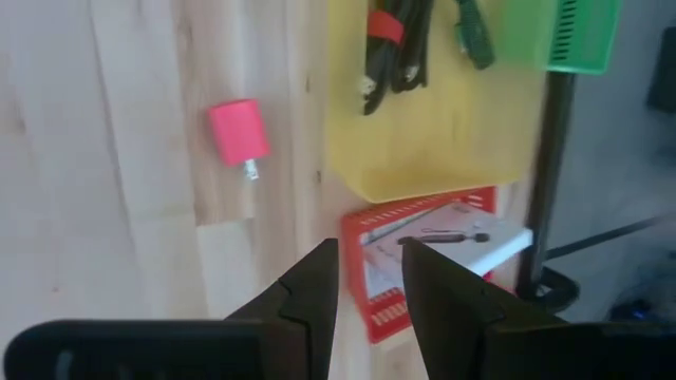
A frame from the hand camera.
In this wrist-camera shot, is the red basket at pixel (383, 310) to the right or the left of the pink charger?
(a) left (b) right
b
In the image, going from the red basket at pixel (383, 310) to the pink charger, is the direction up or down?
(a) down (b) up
b
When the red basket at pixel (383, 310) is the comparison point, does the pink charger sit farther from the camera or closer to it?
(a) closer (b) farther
a
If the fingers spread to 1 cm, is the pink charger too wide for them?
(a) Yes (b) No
a
